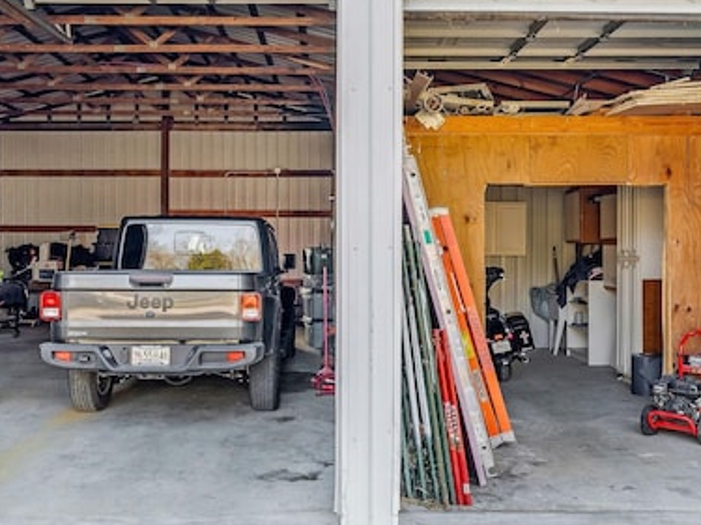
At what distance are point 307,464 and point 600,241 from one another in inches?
207

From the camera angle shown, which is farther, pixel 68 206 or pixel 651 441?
pixel 68 206

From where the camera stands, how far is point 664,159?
6.12m

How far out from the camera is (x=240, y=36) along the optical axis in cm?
882

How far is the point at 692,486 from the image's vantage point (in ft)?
13.1

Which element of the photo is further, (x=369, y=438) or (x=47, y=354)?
(x=47, y=354)

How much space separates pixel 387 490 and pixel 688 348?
4.15 m

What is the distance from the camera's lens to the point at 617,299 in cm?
745

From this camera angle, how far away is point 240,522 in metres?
3.41

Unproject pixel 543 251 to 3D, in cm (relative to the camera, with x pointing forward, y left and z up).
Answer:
(979, -285, 16)

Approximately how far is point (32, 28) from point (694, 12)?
657 centimetres

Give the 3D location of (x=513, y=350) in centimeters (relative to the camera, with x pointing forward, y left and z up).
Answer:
(755, -186, -101)

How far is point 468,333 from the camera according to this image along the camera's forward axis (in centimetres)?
465

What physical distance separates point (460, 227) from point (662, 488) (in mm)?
2758

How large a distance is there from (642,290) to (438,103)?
3079 mm

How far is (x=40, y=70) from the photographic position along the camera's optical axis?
8.94 m

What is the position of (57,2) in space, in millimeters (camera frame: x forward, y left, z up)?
(5992, 2643, 2339)

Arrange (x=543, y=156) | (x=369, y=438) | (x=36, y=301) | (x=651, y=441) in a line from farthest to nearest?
(x=36, y=301), (x=543, y=156), (x=651, y=441), (x=369, y=438)

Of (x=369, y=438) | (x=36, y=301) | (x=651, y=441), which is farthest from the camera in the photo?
(x=36, y=301)

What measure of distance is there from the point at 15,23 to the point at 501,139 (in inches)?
207

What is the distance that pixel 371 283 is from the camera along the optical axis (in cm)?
326

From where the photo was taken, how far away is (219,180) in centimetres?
1353

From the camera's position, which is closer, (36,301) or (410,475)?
(410,475)
